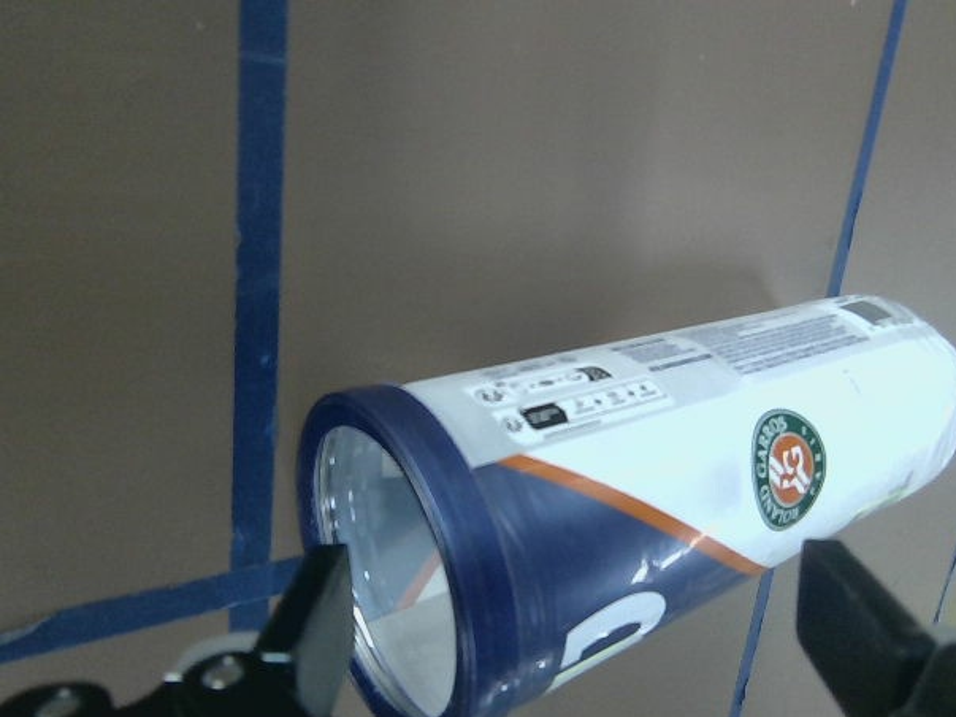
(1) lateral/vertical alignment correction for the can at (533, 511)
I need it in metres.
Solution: left: 0.009 m, then up: 0.019 m
